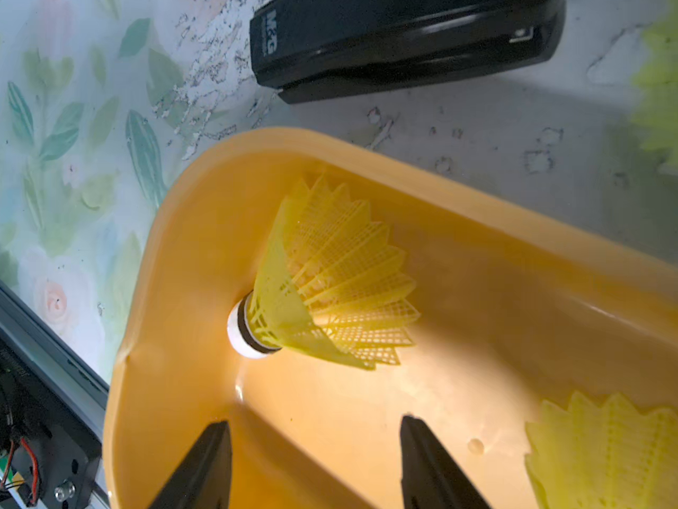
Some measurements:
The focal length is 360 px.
* **lateral correction for the shallow orange-yellow plastic storage box at (x=508, y=298):** Right
* **lens-to-shallow orange-yellow plastic storage box at (x=508, y=298) distance:** 13.2 centimeters
